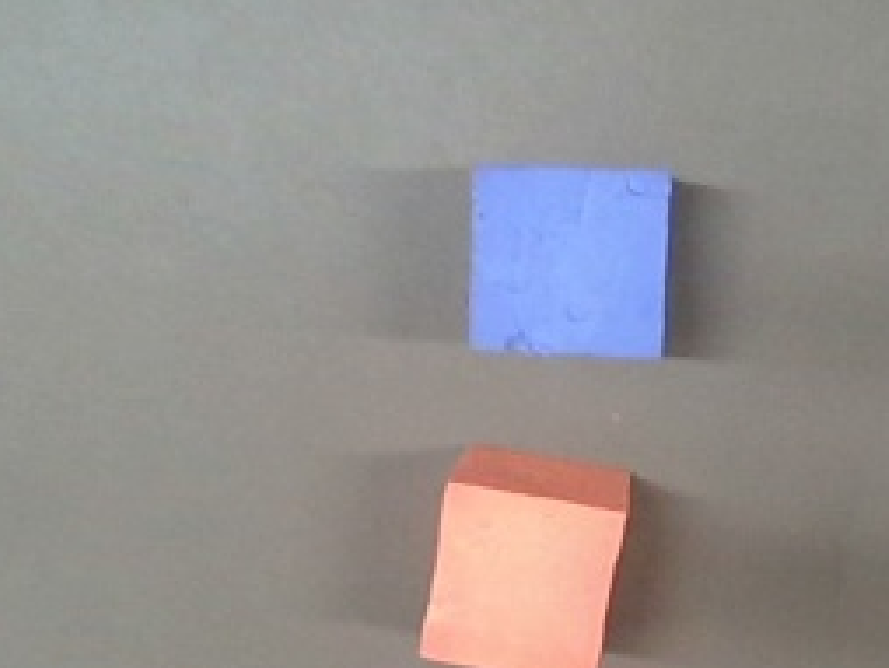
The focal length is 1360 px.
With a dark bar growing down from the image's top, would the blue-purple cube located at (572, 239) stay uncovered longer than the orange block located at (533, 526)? no
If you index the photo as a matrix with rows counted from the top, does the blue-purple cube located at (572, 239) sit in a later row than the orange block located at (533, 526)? no
